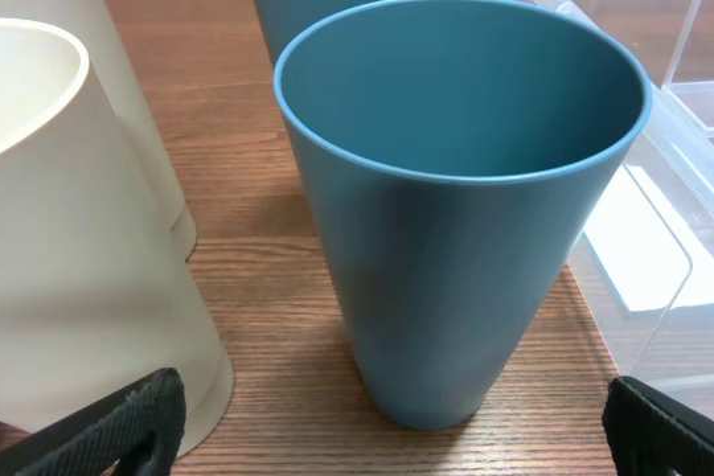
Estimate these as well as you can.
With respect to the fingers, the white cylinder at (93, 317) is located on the left.
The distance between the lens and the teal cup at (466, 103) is 15.1 cm.
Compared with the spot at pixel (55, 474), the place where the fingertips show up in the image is higher.
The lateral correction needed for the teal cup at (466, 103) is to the right.
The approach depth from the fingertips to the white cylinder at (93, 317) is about 3.1 cm.
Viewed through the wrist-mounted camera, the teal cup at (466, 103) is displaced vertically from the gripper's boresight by 4.9 cm up.
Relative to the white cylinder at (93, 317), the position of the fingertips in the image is lower.
